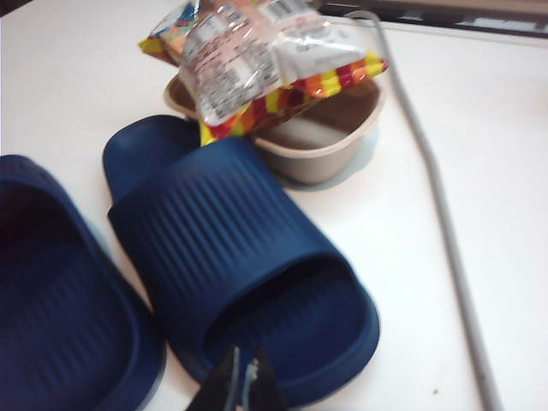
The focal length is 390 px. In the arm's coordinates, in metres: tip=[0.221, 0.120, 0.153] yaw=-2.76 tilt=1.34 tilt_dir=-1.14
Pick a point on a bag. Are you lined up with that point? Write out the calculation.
Bag: at (249, 51)
Spot straight below the gripper: below the image
Offset right in the image ≈ -0.018 m
Offset up in the image ≈ 0.208 m
Image right, in the arm's axes = (cos(yaw), sin(yaw)) = (cos(-2.76), sin(-2.76)) = (-0.928, -0.372)
Image up, in the arm's axes = (-sin(yaw), cos(yaw)) = (0.372, -0.928)
Move = offset right × image right + offset up × image up = -0.018 × (-0.928, -0.372) + 0.208 × (0.372, -0.928) = (0.094, -0.186) m
New position = tip + move = (0.221, 0.120) + (0.094, -0.186) = (0.315, -0.066) m
Distance to move = √(0.094² + (-0.186)²) = 0.208 m
Lined up (within 0.02 m)? 0.208 ≥ 0.02, so no
